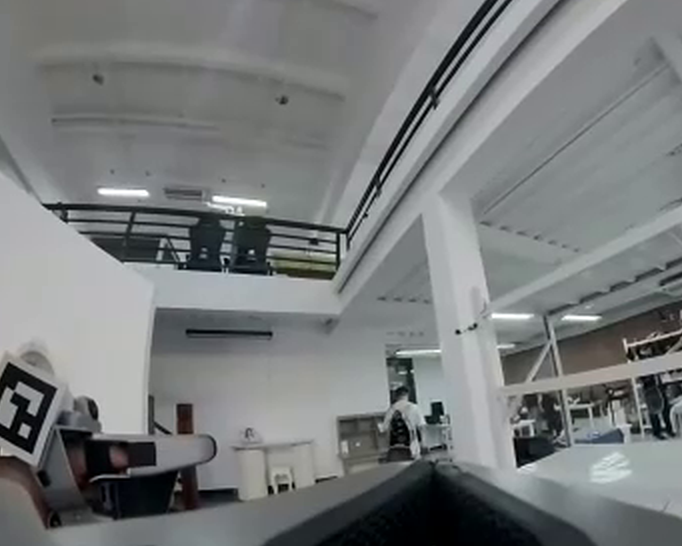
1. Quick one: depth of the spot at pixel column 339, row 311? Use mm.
4053 millimeters
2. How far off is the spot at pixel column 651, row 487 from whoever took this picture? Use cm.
47.1 centimeters
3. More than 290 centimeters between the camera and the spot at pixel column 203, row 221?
yes
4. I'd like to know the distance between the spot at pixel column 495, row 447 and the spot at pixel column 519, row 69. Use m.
1.886 meters
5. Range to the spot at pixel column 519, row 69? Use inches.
45.9 inches
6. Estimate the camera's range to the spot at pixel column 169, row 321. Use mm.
4691 millimeters
